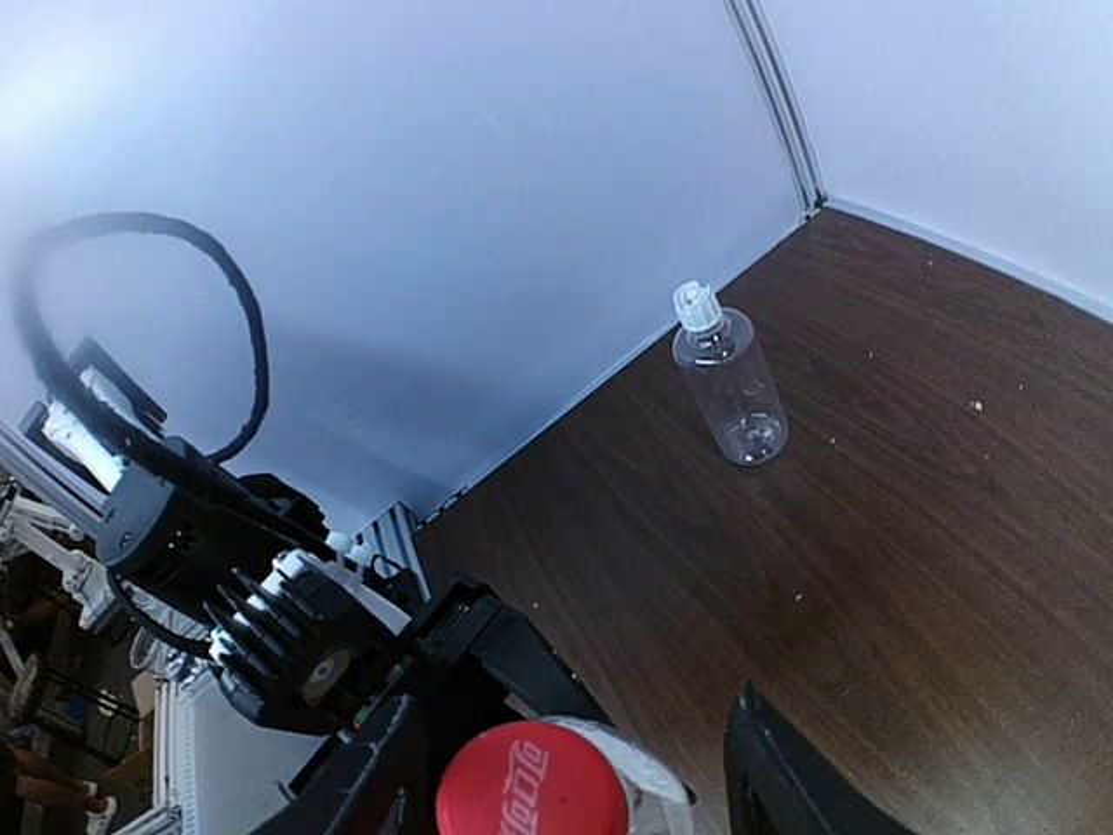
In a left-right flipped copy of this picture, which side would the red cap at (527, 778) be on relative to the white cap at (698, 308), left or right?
right
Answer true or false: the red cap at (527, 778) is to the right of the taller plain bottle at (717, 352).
false
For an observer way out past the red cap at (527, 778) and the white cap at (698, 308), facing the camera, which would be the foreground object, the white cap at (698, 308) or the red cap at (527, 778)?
the white cap
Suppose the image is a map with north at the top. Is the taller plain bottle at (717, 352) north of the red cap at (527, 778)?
yes
